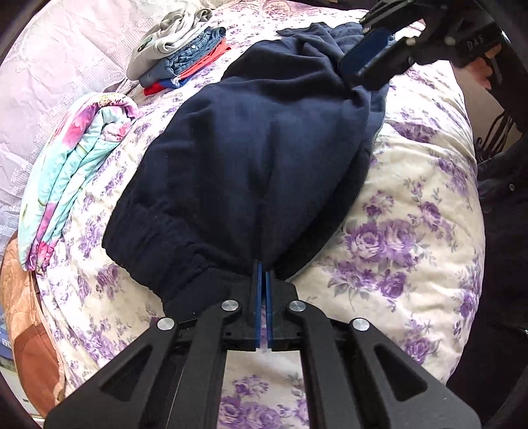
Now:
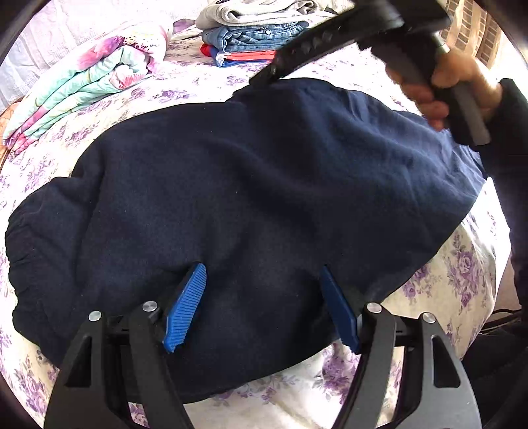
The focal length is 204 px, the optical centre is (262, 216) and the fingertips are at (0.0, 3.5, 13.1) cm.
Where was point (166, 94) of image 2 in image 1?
[170, 111]
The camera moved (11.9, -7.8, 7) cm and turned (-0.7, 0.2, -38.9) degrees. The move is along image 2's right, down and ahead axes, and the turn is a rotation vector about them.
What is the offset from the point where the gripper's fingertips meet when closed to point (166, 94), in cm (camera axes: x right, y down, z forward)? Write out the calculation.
Match in image 1: (170, 111)
Lens distortion: too large to triangulate
Depth: about 21.5 cm
Right of the camera: about -12.8 cm
Down from the camera: about -16.4 cm
From the fingertips = (right, down, depth) - fingertips = (-12.8, -16.4, 21.5) - (0.0, 3.5, 13.1) = (-12.8, -19.9, 8.4) cm
Between the fingers? no
